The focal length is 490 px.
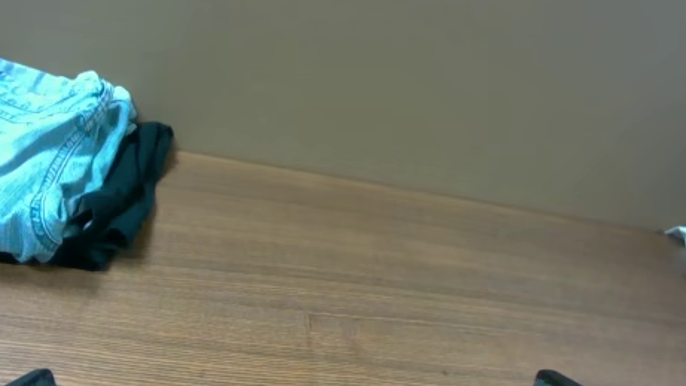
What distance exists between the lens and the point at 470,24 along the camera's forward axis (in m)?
0.566

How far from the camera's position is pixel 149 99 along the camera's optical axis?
0.562 metres

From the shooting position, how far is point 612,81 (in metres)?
0.625

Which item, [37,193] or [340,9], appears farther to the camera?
[340,9]

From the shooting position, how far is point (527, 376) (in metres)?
0.387

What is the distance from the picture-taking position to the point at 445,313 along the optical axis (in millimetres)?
434

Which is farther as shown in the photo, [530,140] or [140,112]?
[530,140]

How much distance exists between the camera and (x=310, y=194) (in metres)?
0.577

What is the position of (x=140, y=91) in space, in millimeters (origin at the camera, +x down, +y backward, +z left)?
(-119, -556, 239)

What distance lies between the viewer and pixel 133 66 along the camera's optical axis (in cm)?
54.1

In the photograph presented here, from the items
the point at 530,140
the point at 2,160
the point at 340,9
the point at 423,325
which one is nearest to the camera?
the point at 2,160

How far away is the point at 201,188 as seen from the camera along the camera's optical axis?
51.9cm

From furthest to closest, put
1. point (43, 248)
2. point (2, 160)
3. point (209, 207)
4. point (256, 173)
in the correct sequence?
point (256, 173) > point (209, 207) > point (2, 160) > point (43, 248)

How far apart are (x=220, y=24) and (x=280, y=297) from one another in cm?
31.5

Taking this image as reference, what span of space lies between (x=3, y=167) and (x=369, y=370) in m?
0.308

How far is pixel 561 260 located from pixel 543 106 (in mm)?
191

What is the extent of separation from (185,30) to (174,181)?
166mm

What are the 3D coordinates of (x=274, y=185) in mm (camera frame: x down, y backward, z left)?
(-8, -574, 83)

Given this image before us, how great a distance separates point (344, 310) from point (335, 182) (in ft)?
0.830

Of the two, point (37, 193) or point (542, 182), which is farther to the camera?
point (542, 182)

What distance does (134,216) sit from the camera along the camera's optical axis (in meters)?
0.394

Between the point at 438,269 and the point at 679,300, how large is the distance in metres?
0.304

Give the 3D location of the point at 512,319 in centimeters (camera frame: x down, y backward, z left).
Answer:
(11.7, -45.3, -15.5)
